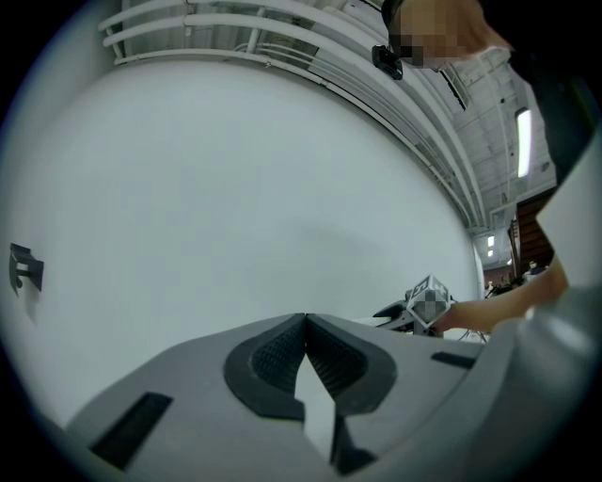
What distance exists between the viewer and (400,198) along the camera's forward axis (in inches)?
28.17

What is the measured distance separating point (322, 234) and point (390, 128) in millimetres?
1268

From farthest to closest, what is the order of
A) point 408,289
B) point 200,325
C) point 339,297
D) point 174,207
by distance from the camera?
1. point 408,289
2. point 339,297
3. point 174,207
4. point 200,325

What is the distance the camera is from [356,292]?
0.41 metres

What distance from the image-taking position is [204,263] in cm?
27.1

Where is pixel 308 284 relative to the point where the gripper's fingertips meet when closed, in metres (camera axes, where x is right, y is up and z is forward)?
(0.006, -0.059, 0.245)

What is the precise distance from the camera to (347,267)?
1.377 feet

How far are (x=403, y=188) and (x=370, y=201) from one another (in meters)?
0.47

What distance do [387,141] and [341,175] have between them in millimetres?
903

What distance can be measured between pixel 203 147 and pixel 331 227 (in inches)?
18.47

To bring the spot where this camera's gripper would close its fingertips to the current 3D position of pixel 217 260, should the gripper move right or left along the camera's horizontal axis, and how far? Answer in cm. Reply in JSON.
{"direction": "left", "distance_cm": 19.5}

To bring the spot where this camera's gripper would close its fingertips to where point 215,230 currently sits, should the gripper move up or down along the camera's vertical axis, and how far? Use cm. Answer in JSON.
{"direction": "up", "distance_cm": 7.9}

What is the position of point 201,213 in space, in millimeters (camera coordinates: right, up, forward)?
(-240, 66, 293)

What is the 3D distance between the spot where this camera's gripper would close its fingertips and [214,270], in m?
0.26

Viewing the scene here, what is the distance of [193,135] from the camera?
12.77 inches

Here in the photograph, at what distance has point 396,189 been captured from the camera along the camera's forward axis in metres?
0.72

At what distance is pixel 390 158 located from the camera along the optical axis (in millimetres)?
848

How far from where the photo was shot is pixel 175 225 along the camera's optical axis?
261 mm

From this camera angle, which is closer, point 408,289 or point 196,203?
point 196,203

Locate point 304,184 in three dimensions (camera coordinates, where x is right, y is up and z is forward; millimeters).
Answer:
(5, 184, 439)

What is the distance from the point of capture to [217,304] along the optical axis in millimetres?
261

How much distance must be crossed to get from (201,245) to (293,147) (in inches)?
17.70

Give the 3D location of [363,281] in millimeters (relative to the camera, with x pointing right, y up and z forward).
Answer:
(199, -131, 434)

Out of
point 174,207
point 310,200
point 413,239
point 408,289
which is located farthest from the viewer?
point 413,239

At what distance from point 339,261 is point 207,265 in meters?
0.34

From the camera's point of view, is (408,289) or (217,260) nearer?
(217,260)

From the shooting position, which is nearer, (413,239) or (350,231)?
(350,231)
